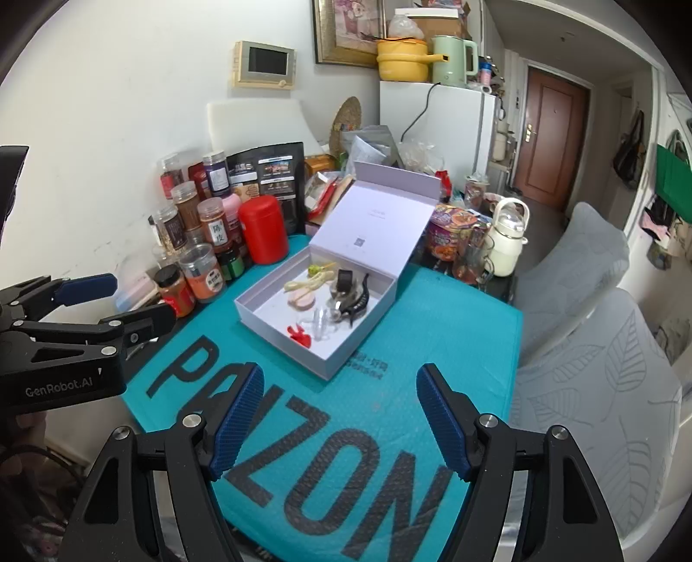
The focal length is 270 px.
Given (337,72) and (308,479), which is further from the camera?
(337,72)

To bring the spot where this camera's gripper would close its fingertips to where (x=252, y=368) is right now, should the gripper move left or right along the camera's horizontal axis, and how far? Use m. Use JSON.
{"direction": "left", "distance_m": 0.038}

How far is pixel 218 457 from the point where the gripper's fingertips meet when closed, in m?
0.077

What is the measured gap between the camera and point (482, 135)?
80.6cm

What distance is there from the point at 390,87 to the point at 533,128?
3005 mm

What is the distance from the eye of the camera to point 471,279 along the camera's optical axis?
55.9 cm

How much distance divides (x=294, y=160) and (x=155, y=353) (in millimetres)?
543

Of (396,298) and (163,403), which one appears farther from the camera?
(396,298)

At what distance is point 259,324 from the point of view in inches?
17.60

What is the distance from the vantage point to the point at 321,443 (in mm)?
332

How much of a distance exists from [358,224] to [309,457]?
1.517 ft

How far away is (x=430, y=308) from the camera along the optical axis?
1.657ft

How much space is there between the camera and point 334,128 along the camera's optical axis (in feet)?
2.356

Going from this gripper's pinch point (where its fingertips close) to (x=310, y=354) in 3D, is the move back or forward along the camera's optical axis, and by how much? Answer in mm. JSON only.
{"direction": "forward", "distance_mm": 259}

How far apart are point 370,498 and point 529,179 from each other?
407.8 centimetres

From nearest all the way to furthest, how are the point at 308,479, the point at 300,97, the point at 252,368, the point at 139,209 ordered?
the point at 252,368 → the point at 308,479 → the point at 139,209 → the point at 300,97

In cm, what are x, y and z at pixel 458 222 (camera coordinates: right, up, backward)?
(28.2, 17.4, -57.7)

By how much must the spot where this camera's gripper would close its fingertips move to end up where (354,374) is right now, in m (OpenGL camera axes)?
(0.021, -0.090, -0.286)

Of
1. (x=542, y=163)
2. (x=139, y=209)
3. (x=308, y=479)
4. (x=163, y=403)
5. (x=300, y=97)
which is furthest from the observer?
(x=542, y=163)

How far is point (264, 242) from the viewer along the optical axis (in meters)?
0.597

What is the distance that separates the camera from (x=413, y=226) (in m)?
0.529

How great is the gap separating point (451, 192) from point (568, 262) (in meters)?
0.473

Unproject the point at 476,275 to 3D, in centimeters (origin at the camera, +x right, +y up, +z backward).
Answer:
(31.0, 4.5, -54.9)

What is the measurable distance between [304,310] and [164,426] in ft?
1.135

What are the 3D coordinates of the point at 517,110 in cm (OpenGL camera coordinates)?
(227.3, 236.5, -222.7)

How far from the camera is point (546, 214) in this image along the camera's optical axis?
2562mm

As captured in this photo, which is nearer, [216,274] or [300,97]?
[216,274]
